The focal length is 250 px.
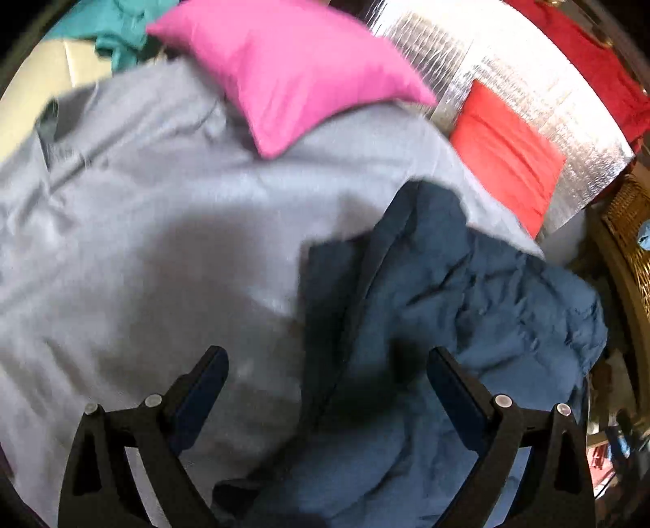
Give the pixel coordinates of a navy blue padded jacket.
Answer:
(468, 317)

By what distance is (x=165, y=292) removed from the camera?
0.484 ft

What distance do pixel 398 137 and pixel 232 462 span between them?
1.427ft

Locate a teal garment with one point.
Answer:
(117, 29)

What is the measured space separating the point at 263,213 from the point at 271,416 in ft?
0.545

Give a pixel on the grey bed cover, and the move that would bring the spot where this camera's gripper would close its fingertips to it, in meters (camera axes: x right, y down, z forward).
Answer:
(142, 227), offset (-0.148, -0.077, 0.030)

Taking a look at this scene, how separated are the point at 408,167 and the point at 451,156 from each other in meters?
0.151

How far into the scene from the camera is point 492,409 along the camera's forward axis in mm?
61

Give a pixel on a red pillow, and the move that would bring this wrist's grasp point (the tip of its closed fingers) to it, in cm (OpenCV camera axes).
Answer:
(507, 153), offset (51.0, -38.3, 36.0)

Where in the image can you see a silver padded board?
(528, 81)

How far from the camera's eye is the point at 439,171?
361mm

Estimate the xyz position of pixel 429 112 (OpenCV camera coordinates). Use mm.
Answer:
(344, -546, 633)

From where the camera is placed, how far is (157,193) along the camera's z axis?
17.6cm

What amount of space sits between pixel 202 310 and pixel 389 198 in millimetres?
262

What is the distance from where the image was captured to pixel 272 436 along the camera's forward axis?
0.128 metres

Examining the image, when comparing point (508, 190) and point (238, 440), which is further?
point (508, 190)

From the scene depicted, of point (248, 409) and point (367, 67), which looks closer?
point (248, 409)

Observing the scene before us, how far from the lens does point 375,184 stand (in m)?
0.305

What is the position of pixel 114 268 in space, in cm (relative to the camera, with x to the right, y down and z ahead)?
(-15.8, -0.8, 13.8)

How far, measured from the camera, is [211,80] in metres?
0.240

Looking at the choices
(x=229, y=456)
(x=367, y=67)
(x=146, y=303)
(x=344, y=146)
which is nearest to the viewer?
(x=229, y=456)

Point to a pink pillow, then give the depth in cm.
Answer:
(293, 68), 18.0 cm

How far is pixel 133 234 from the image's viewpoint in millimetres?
155
